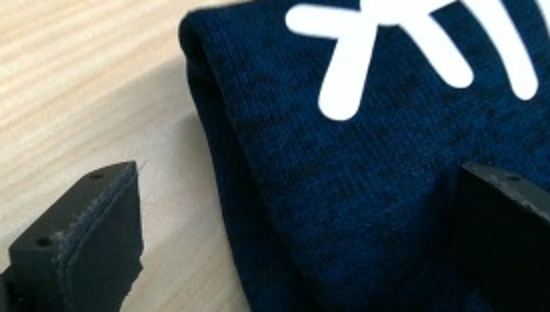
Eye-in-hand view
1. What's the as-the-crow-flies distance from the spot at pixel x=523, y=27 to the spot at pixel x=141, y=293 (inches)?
That's roughly 5.2 inches.
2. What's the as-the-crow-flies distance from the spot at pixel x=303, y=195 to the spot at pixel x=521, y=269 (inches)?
That's roughly 1.6 inches.
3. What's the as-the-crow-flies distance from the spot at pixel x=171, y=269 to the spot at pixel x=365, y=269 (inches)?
That's roughly 2.2 inches.
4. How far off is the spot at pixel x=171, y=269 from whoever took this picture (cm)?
Roughly 11.8 centimeters from the viewpoint.
